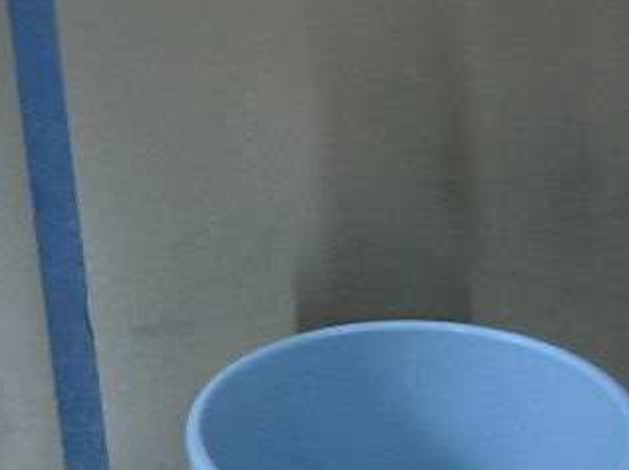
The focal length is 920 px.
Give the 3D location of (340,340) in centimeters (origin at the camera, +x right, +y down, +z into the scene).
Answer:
(0.5, 2.2, 19.5)

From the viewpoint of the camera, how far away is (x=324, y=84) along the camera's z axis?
0.634 feet

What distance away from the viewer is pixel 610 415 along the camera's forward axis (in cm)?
17.9

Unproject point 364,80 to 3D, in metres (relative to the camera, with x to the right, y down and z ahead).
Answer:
(0.010, -0.033, 0.193)

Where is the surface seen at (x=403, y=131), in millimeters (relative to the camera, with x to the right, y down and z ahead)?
(19, -22, 194)

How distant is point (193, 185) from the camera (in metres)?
0.199

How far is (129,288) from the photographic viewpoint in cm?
20.4

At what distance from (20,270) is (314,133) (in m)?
0.071

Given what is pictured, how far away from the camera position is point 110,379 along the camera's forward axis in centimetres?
20.8

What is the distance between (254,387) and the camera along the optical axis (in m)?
0.189

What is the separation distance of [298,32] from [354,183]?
0.034 m

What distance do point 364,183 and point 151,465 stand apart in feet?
0.262

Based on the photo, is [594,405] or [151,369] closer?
[594,405]

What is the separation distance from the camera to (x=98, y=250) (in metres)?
0.202

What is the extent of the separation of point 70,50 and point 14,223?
0.040m

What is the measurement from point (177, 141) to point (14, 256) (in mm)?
44

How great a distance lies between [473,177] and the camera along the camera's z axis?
0.196m

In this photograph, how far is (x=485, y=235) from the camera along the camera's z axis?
19.8 centimetres

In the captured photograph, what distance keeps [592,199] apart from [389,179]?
43 mm
